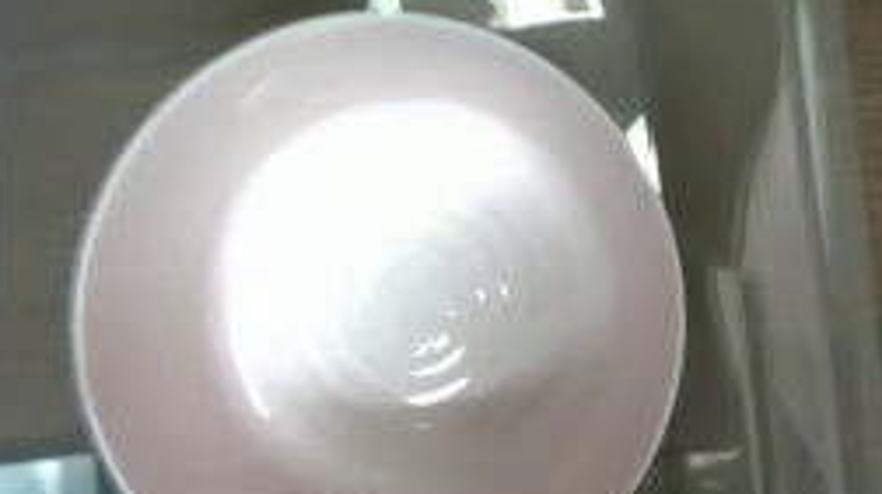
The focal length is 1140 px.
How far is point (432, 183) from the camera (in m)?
0.233
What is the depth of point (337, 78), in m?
0.232
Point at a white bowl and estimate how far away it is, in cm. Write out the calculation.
Position in the image: (383, 278)
Opposite edges: (93, 222), (670, 406)
Span in the image = √((670 - 93)² + (406 - 222)²) = 606 px
Physical span ≈ 12.1 cm
Depth = focal length × physical span / span in the image = 1140 × 12.1 / 606 = 22.8 cm
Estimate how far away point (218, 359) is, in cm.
23.1
